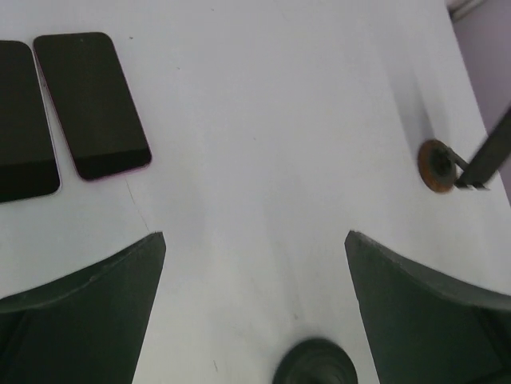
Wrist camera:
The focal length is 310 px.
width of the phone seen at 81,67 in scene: 71 mm.
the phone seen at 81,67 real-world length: 145 mm.
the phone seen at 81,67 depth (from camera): 305 mm.
